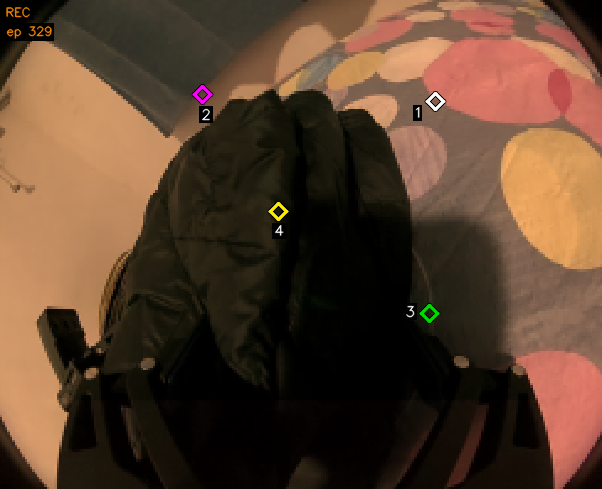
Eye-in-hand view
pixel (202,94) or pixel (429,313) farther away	Pixel (202,94)
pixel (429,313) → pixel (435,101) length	17.3 cm
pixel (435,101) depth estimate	14.3 cm
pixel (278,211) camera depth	10.1 cm
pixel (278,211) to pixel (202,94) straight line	77.9 cm
